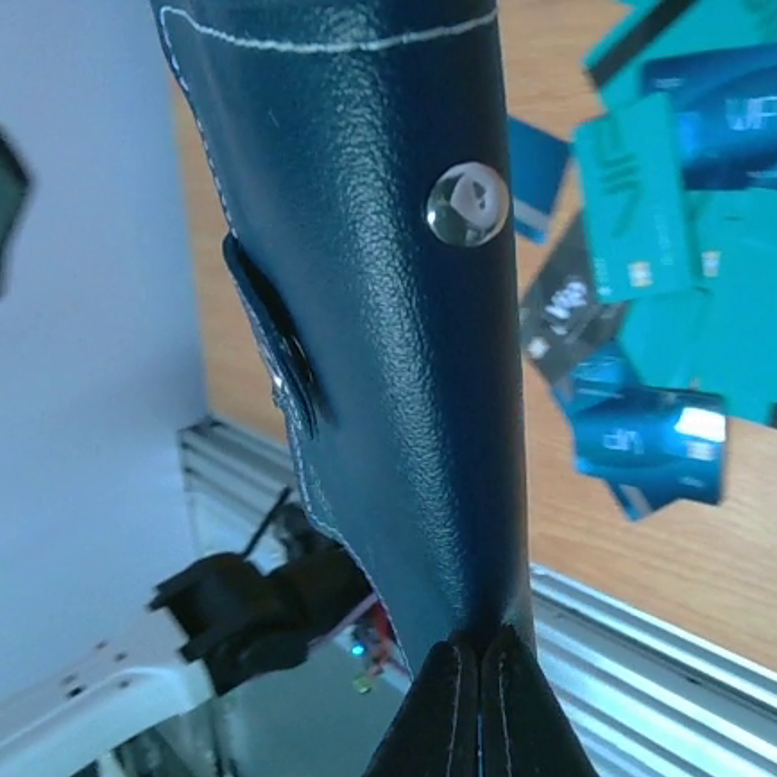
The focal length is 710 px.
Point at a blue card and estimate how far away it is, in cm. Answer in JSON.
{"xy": [541, 156], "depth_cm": 35.6}
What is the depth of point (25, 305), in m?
0.63
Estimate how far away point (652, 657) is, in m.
0.40
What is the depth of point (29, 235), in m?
0.62
